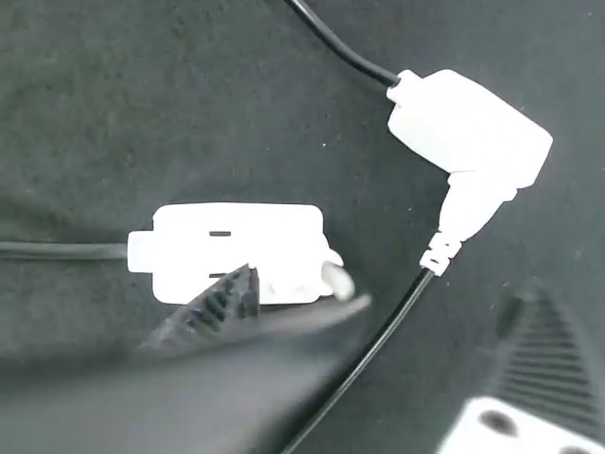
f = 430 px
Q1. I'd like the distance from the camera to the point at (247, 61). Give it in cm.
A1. 13.7 cm.

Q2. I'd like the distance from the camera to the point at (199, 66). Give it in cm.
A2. 13.3 cm.

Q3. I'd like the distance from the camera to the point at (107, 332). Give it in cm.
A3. 12.6 cm.

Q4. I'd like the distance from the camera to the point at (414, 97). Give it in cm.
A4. 14.7 cm.

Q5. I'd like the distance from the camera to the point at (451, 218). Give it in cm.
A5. 15.3 cm.

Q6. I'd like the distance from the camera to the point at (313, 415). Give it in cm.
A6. 14.4 cm.

